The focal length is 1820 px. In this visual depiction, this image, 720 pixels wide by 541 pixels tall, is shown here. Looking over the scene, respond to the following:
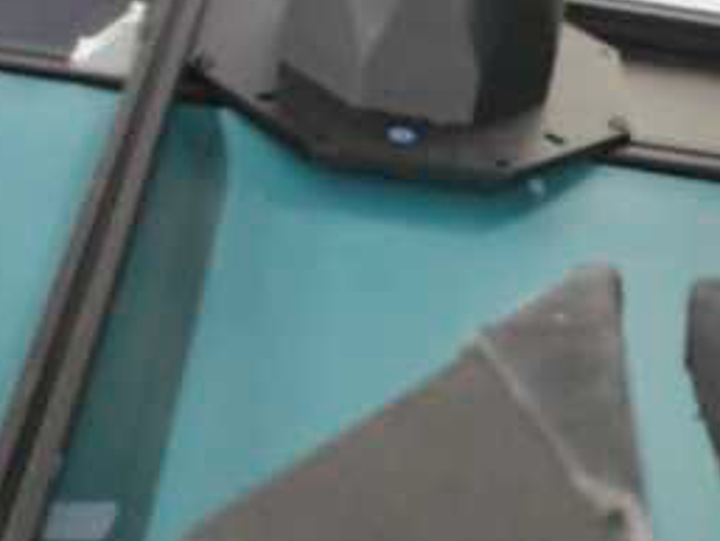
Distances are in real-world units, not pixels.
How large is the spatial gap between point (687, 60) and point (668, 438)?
1.153ft

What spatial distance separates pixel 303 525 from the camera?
90mm

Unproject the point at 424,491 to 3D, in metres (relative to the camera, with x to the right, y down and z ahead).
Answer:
(0.003, 0.011, 0.093)

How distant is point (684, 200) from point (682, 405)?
0.170 m

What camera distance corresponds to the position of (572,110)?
0.847 meters

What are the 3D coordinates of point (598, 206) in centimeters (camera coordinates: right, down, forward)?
(10.7, -2.9, 81.2)

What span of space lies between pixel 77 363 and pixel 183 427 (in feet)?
0.154

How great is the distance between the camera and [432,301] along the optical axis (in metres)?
0.724

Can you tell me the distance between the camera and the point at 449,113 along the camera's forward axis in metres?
0.800

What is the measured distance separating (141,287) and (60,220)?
0.057 metres

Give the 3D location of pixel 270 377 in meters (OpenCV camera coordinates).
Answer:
(-0.032, 0.039, 0.663)

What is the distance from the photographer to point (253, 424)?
0.638 m

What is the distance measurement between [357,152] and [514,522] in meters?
0.695

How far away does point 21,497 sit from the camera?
540 mm

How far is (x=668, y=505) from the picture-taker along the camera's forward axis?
632mm

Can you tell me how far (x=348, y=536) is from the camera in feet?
0.289

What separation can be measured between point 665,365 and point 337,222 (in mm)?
153

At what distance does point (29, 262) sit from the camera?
0.706 m
